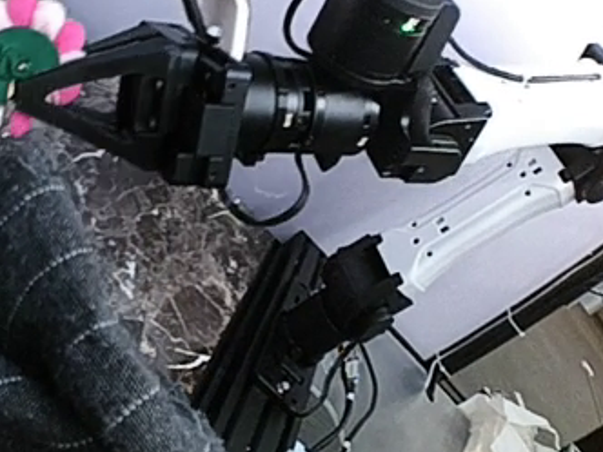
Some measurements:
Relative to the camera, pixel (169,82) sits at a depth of 11.4 inches.
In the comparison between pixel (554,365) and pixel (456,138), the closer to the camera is pixel (456,138).
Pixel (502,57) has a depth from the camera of 28.1 inches.
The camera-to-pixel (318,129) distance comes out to 13.7 inches.
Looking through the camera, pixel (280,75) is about 13.0 inches away.
